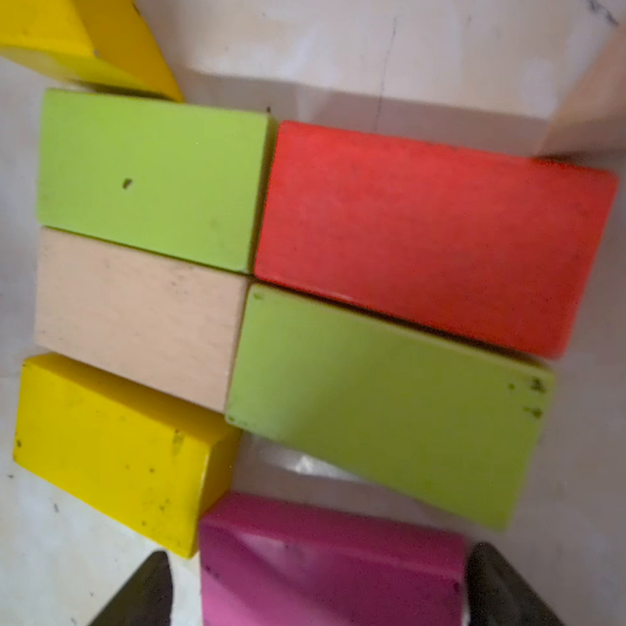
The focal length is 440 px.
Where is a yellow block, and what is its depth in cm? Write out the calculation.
Location: (115, 441)
Opposite edges: (20, 392), (220, 495)
Size in the image = √((220 - 20)² + (495 - 392)²) = 225 px
Actual size ≈ 6.1 cm
Distance from the camera = focal length · actual size / size in the image = 440 · 6.1 / 225 = 11.9 cm
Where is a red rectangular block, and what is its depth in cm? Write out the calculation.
Location: (452, 238)
Opposite edges: (266, 202), (590, 267)
Size in the image = √((590 - 266)² + (267 - 202)²) = 330 px
Actual size ≈ 5.8 cm
Distance from the camera = focal length · actual size / size in the image = 440 · 5.8 / 330 = 7.7 cm
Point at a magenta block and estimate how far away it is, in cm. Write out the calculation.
Location: (335, 590)
Opposite edges: (203, 572), (462, 621)
Size in the image = √((462 - 203)² + (621 - 572)²) = 264 px
Actual size ≈ 5.9 cm
Distance from the camera = focal length · actual size / size in the image = 440 · 5.9 / 264 = 9.8 cm
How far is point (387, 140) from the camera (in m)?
0.079
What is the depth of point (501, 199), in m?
0.073
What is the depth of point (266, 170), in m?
0.089
